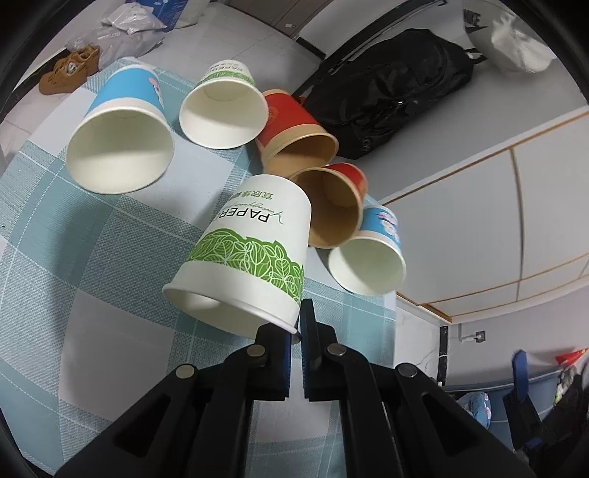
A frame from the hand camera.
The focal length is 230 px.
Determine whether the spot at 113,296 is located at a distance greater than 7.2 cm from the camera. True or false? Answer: true
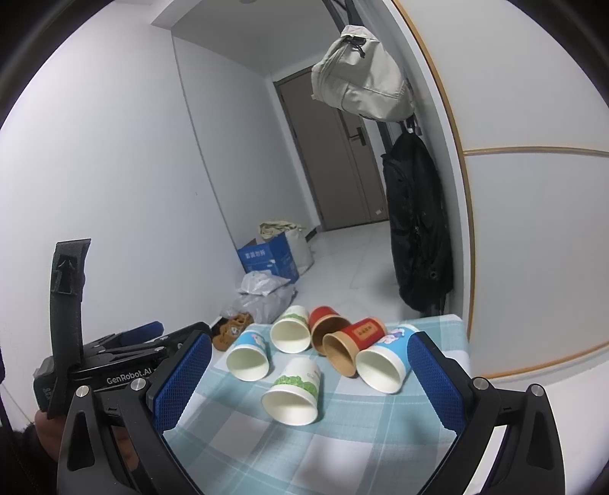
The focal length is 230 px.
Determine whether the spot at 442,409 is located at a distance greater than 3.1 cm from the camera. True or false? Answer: true
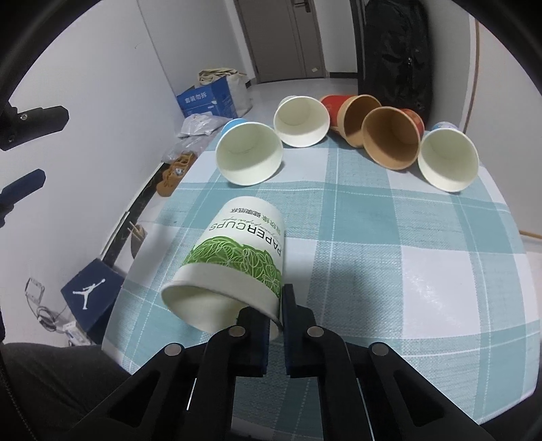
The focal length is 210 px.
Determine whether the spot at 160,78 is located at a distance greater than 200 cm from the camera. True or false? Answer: false
